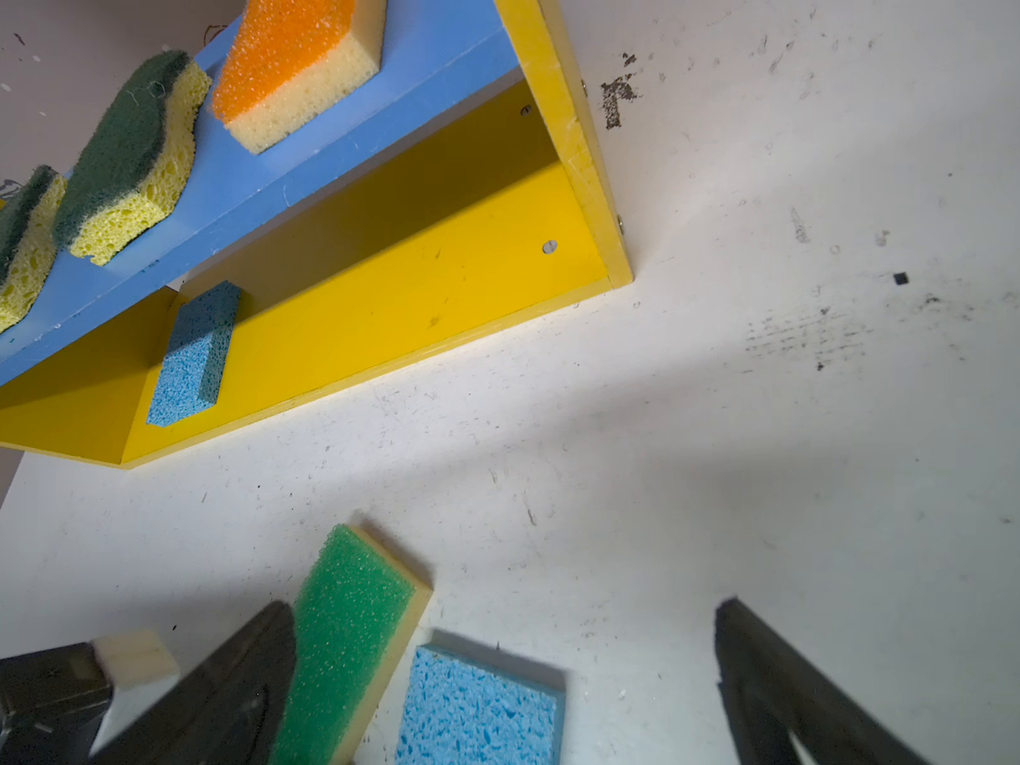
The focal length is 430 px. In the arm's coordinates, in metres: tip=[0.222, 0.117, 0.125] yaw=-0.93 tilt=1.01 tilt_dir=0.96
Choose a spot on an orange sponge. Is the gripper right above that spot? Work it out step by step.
Orange sponge: at (309, 46)
Where the gripper would land: (623, 609)
Gap right in the picture ≈ -0.052 m
Gap up in the picture ≈ 0.171 m
Picture right, in the arm's axes = (cos(yaw), sin(yaw)) = (cos(-0.93), sin(-0.93)) = (0.598, -0.802)
Picture up, in the arm's axes = (-sin(yaw), cos(yaw)) = (0.802, 0.598)
Move = gap right * picture right + gap up * picture up = -0.052 * (0.598, -0.802) + 0.171 * (0.802, 0.598) = (0.106, 0.144) m
Goal = tip + move = (0.222, 0.117) + (0.106, 0.144) = (0.328, 0.261) m
Distance to move = sqrt(0.106^2 + 0.144^2) = 0.179 m
Lined up (within 0.02 m)? 0.179 >= 0.02, so no
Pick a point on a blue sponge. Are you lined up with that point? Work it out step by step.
Blue sponge: at (479, 715)
Where the gripper would land: (623, 609)
Gap right in the picture ≈ -0.066 m
Gap up in the picture ≈ -0.038 m
Picture right, in the arm's axes = (cos(yaw), sin(yaw)) = (cos(-0.93), sin(-0.93)) = (0.598, -0.802)
Picture up, in the arm's axes = (-sin(yaw), cos(yaw)) = (0.802, 0.598)
Move = gap right * picture right + gap up * picture up = -0.066 * (0.598, -0.802) + (-0.038) * (0.802, 0.598) = (-0.070, 0.030) m
Goal = tip + move = (0.222, 0.117) + (-0.070, 0.030) = (0.152, 0.147) m
Distance to move = sqrt((-0.070)^2 + 0.030^2) = 0.076 m
Lined up (within 0.02 m)? 0.076 >= 0.02, so no
